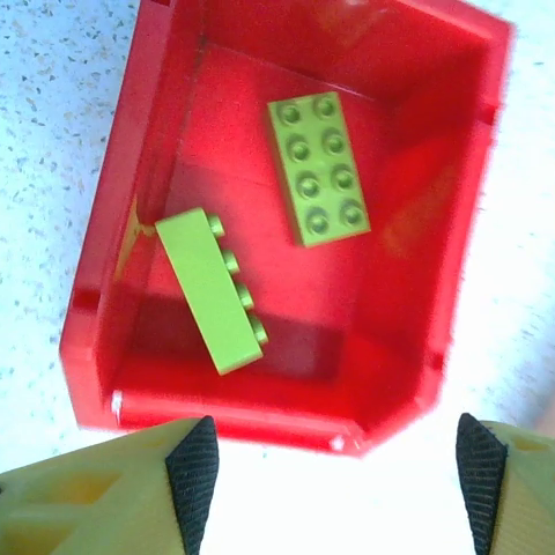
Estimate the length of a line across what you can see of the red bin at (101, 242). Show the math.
Actual size ≈ 11.9 cm
Edge pixels: (99, 177), (465, 254)
Apparent size = √((465 - 99)² + (254 - 177)²) = 374 px
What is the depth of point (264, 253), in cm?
21.4
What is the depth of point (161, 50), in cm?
12.8
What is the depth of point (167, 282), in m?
0.20
